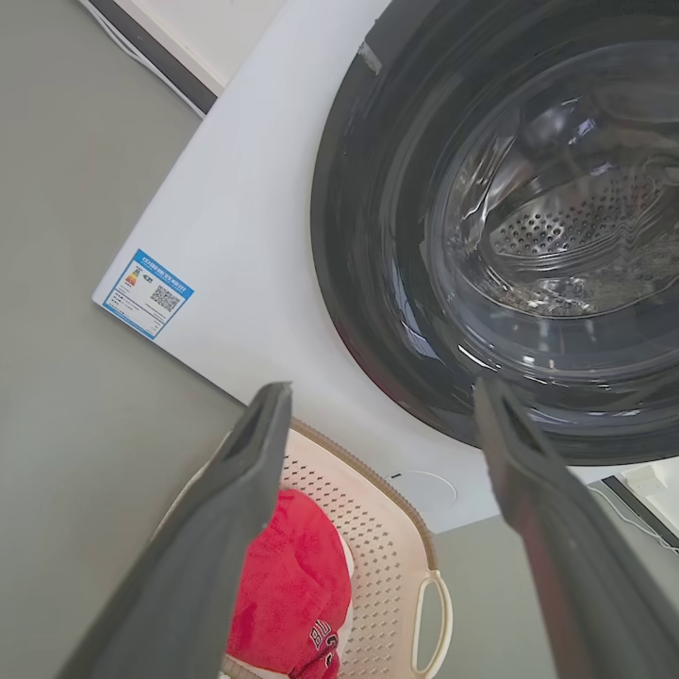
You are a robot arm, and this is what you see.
I'd like to know which is nearer the camera: the big white washing machine or the blue-edged label located at (146, 298). The big white washing machine.
To pick up the blue-edged label located at (146, 298), how wide is it across in mm? 83 millimetres.
Please give distance of the blue-edged label located at (146, 298) from the big white washing machine located at (628, 204). Give it in mm. 589 millimetres.
